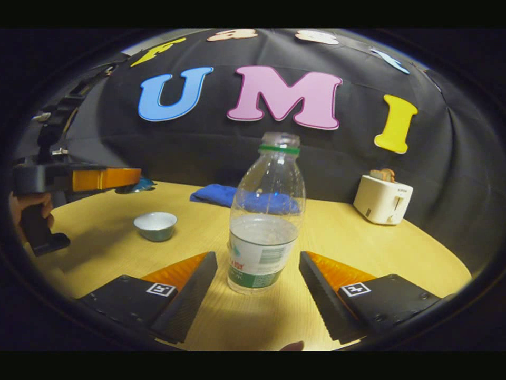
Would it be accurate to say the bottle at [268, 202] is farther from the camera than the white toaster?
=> No.
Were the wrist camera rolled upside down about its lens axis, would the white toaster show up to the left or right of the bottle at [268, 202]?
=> Left.
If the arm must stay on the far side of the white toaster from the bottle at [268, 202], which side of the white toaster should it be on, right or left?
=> Right.
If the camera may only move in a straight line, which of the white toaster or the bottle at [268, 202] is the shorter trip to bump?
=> The bottle.
